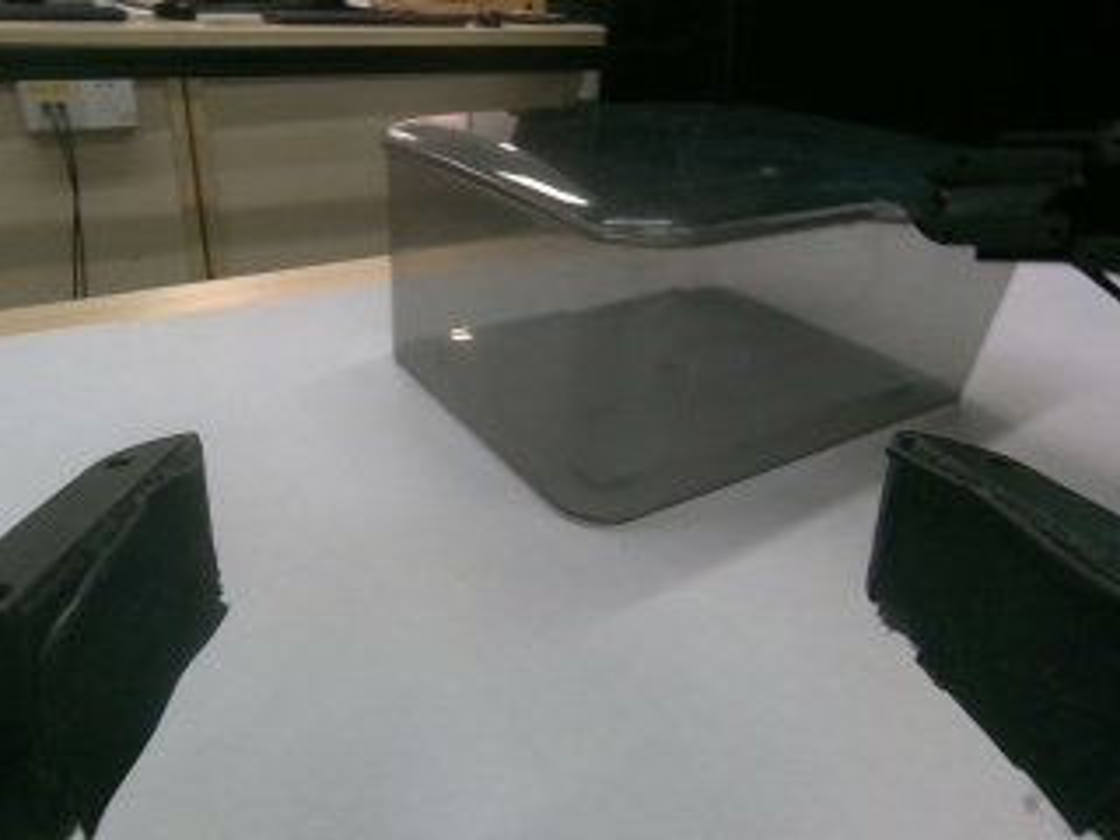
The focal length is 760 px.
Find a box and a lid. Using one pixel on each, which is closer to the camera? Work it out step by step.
Box: at (687, 309), depth: about 22.1 cm
Lid: at (701, 173), depth: about 25.3 cm
Depths: 22.1 < 25.3
Answer: box
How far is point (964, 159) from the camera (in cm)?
25.7
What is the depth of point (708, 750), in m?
0.183
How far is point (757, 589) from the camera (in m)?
0.232
